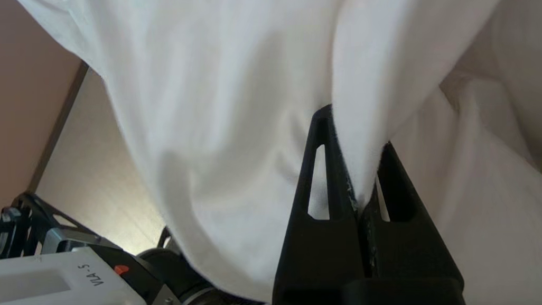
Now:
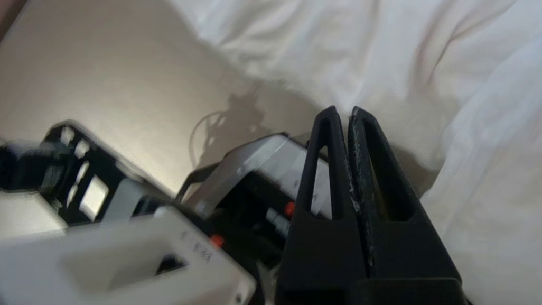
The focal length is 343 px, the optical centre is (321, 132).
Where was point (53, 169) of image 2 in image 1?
out of view
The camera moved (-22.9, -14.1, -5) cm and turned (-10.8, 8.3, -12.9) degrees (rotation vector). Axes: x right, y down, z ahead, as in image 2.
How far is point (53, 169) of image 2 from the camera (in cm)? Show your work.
In image 1: out of view, so can't triangulate
Depth ≈ 59.5 cm
